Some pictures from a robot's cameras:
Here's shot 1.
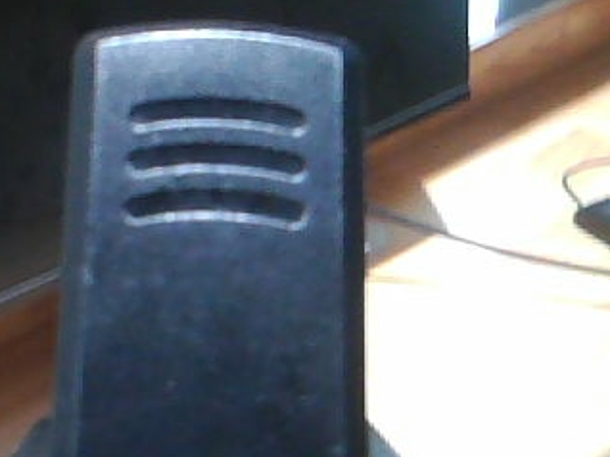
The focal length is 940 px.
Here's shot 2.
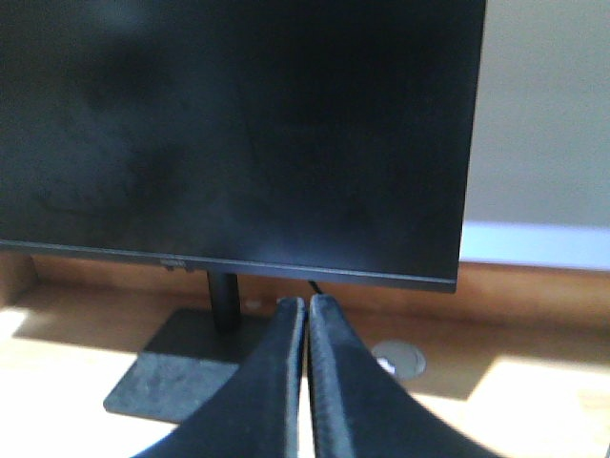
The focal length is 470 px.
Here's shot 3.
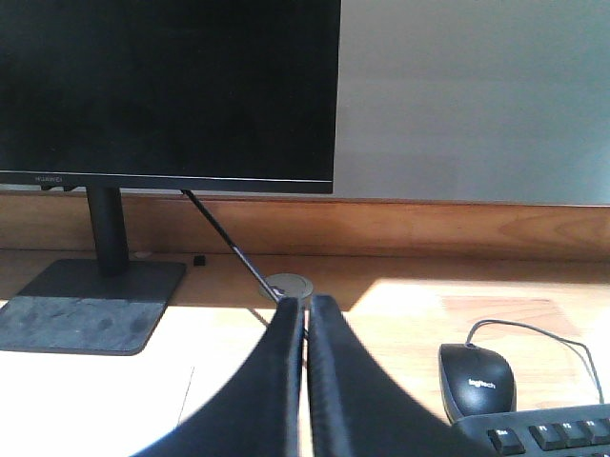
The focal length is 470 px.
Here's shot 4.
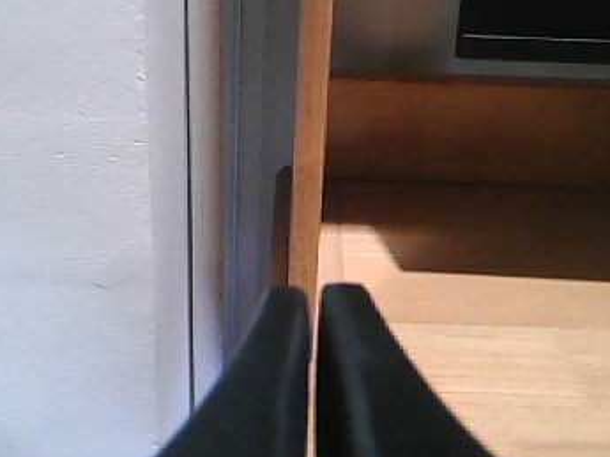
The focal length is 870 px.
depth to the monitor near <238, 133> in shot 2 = 16.8 inches
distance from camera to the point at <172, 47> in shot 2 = 16.0 inches
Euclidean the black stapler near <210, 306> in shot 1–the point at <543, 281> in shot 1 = 29.0 inches
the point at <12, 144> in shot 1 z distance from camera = 21.7 inches
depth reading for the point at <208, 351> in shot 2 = 22.8 inches
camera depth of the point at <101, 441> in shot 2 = 18.3 inches
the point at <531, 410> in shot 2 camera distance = 19.0 inches
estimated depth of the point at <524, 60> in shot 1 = 43.2 inches
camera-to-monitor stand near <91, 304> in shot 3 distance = 20.6 inches
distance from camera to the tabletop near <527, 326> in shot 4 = 19.2 inches
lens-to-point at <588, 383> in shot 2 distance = 20.1 inches
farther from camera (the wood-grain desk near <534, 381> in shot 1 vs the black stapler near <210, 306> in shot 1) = the wood-grain desk
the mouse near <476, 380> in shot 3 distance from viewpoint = 15.2 inches
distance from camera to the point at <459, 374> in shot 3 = 15.6 inches
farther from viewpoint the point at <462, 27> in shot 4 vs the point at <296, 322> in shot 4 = the point at <462, 27> in shot 4
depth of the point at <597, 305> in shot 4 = 20.0 inches
